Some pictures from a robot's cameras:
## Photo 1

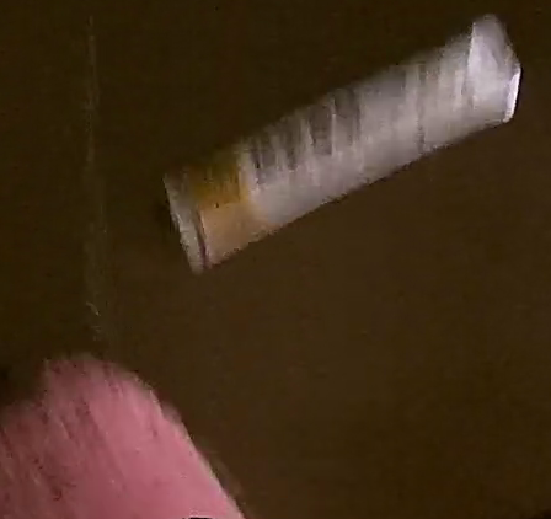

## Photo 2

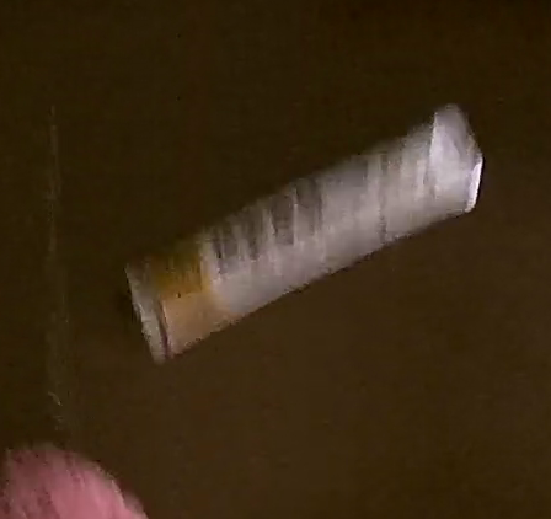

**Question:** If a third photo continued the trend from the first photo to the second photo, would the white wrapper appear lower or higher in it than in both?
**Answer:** lower

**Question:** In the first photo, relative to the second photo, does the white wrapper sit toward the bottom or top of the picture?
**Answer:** top

